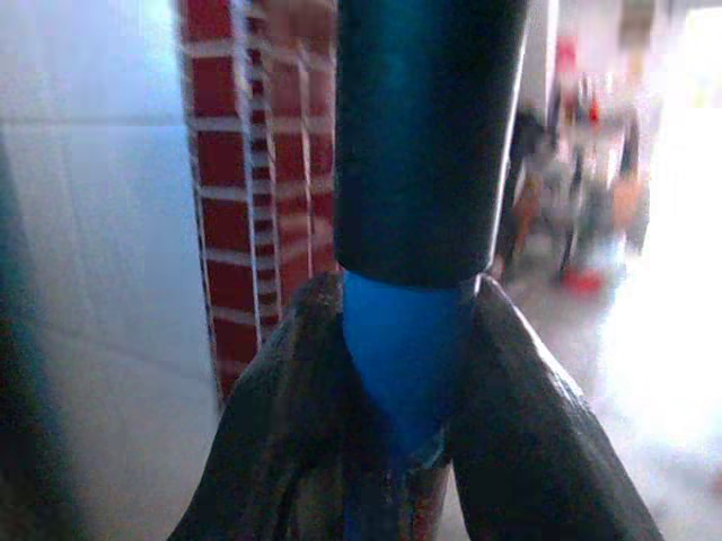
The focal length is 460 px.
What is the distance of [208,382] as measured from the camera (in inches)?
16.54

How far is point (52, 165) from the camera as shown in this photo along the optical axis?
1.454 ft

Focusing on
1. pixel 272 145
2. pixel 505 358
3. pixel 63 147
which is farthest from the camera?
pixel 63 147

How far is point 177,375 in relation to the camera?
0.444 metres

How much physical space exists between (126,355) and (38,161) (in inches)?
8.36

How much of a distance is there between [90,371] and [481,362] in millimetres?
583

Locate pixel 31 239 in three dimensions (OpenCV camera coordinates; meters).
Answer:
(-0.368, -0.029, 0.508)

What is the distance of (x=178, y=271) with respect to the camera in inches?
15.53

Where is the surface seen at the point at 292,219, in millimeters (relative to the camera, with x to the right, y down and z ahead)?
(-50, -34, 334)

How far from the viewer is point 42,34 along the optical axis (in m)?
0.389

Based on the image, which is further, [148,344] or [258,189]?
[148,344]

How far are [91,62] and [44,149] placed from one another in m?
0.126

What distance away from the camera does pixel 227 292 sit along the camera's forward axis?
351mm

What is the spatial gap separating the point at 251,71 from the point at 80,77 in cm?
19.8

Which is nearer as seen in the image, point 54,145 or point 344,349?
point 344,349

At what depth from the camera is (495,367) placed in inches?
2.57

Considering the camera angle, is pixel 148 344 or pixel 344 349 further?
pixel 148 344

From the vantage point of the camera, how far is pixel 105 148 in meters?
0.395

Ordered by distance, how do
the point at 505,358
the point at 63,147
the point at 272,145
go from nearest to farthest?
the point at 505,358
the point at 272,145
the point at 63,147

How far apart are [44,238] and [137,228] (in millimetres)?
167

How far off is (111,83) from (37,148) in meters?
0.144

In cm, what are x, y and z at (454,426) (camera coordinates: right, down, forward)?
(1.4, 2.4, 6.9)

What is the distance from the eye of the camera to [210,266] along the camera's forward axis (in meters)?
0.353
